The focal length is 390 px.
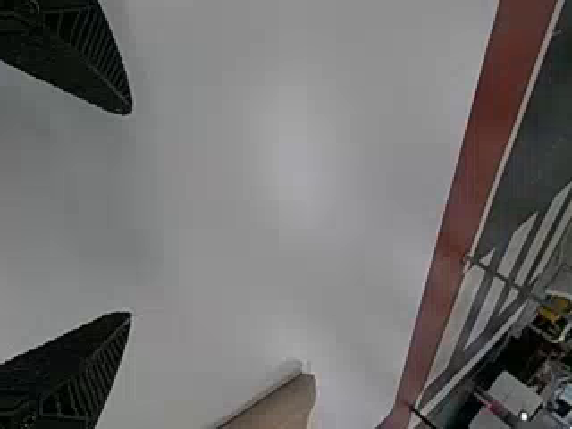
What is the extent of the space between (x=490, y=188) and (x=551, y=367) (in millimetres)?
7915

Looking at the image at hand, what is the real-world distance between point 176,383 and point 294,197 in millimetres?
201

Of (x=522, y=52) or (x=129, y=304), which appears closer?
(x=129, y=304)

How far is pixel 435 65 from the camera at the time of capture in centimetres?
37.3

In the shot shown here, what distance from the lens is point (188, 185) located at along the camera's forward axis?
26.1cm

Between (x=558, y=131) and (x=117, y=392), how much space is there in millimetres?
4222

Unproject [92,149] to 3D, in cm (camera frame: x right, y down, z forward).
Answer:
(-10.6, -3.6, 21.0)

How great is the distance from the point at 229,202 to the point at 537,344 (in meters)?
9.50

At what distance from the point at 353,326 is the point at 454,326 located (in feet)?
14.61

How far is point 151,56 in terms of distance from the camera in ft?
0.68

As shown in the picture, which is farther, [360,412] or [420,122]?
[360,412]

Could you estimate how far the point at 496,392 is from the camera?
7524 millimetres

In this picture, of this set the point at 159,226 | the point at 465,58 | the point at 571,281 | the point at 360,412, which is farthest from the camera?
the point at 571,281

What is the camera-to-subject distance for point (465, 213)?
2.99 meters

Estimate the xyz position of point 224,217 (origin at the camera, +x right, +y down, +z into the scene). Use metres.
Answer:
(-0.047, 0.002, 0.295)

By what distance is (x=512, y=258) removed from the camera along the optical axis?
4583mm

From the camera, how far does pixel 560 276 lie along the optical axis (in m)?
6.60

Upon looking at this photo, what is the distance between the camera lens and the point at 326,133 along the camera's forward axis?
1.058ft

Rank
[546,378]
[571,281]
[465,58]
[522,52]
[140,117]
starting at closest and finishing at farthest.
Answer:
1. [140,117]
2. [465,58]
3. [522,52]
4. [571,281]
5. [546,378]

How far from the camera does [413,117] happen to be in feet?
1.29

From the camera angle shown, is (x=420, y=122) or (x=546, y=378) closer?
(x=420, y=122)

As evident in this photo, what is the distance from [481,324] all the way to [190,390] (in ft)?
19.17

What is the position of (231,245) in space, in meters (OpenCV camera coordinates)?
(-0.044, 0.025, 0.314)
